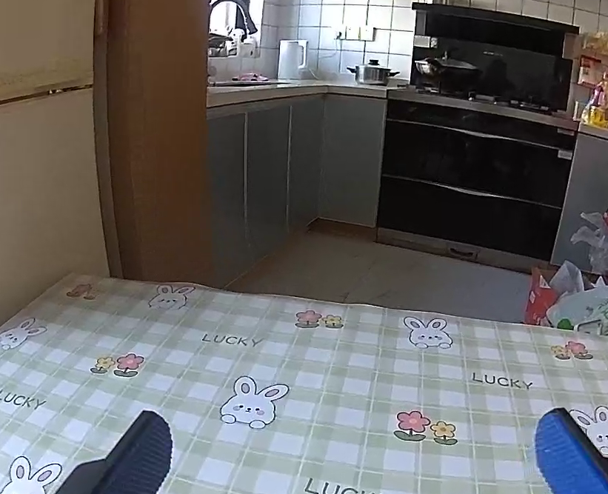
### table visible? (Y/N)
Y

